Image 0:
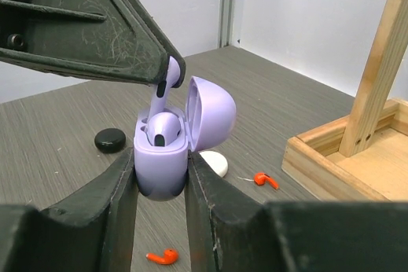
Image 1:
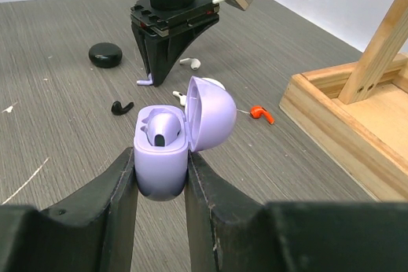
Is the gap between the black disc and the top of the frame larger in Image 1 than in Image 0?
no
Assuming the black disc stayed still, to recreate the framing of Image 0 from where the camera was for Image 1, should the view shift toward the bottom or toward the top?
toward the top
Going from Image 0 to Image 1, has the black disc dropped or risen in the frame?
risen
